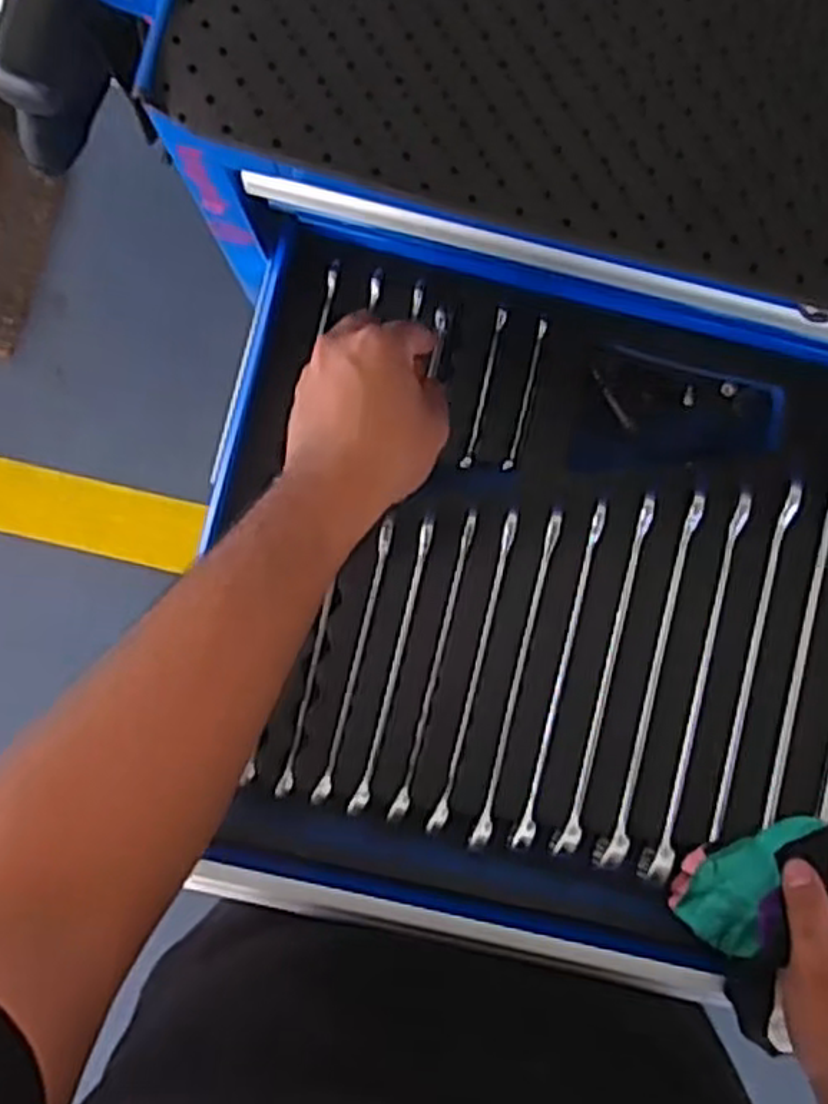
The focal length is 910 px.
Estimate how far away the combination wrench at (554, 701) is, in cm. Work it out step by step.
Opposite edges: (606, 500), (521, 848)
Physical size across the line of sight ≈ 21.8 cm
Apparent size = √((606 - 521)² + (848 - 500)²) = 358 px
Distance from the camera = focal length · physical size / apparent size = 910 · 21.8 / 358 = 55.4 cm
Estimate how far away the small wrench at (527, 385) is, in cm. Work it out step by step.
Opposite edges: (546, 319), (507, 471)
Physical size across the line of sight ≈ 9.9 cm
Apparent size = √((546 - 507)² + (471 - 319)²) = 157 px
Distance from the camera = focal length · physical size / apparent size = 910 · 9.9 / 157 = 57.4 cm
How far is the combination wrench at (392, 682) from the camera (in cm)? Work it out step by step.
Opposite edges: (431, 516), (356, 812)
Physical size across the line of sight ≈ 18.6 cm
Apparent size = √((431 - 356)² + (812 - 516)²) = 305 px
Distance from the camera = focal length · physical size / apparent size = 910 · 18.6 / 305 = 55.5 cm
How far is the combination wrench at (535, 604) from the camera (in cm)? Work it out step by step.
Opposite edges: (561, 510), (477, 846)
Physical size across the line of sight ≈ 21.1 cm
Apparent size = √((561 - 477)² + (846 - 510)²) = 346 px
Distance from the camera = focal length · physical size / apparent size = 910 · 21.1 / 346 = 55.5 cm
